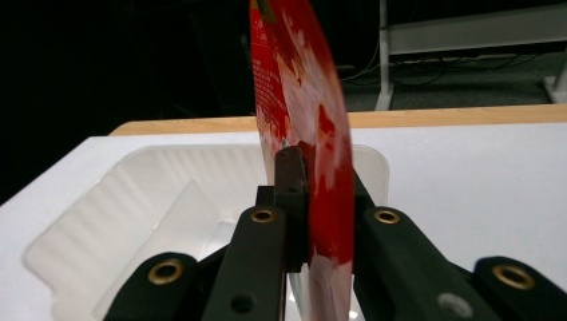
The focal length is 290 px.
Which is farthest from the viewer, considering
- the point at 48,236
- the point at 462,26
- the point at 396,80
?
the point at 396,80

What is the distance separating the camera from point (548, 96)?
141.5 centimetres

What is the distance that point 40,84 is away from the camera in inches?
36.82

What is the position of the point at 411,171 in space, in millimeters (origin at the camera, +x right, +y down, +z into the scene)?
(128, 12, 290)

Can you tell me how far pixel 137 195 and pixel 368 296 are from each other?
0.261 metres

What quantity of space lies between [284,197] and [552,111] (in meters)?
0.404

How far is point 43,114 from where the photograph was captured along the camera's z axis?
0.938m

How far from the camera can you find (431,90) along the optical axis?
1.716 metres

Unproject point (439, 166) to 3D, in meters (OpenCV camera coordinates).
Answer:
(0.155, 0.006, 0.286)

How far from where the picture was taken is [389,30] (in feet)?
4.777

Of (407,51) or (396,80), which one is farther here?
(396,80)

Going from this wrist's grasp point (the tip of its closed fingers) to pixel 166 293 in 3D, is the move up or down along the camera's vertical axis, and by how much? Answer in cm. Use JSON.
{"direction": "down", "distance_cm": 1.7}

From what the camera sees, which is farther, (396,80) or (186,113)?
(396,80)

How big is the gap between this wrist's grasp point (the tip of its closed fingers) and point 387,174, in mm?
76

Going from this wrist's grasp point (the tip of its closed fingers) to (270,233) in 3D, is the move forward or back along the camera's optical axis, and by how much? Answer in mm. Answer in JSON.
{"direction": "back", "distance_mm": 46}

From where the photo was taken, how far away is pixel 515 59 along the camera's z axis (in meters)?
1.742

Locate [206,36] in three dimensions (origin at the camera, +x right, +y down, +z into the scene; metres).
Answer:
(-0.383, -0.619, 1.452)

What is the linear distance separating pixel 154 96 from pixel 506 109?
4.478 feet

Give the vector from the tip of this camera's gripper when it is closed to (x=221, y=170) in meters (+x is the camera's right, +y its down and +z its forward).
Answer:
(-0.064, 0.003, 0.148)

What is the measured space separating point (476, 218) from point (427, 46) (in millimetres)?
1514

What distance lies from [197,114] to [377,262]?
169.0 centimetres

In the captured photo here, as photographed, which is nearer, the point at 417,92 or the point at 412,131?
the point at 412,131

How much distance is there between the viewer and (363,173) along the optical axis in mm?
209

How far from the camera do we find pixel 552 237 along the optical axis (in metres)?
0.209

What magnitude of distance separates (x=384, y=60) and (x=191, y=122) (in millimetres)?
1296

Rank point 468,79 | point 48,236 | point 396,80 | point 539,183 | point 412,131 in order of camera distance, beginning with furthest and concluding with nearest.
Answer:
point 396,80 > point 468,79 > point 412,131 > point 539,183 > point 48,236

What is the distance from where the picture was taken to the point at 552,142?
0.275 metres
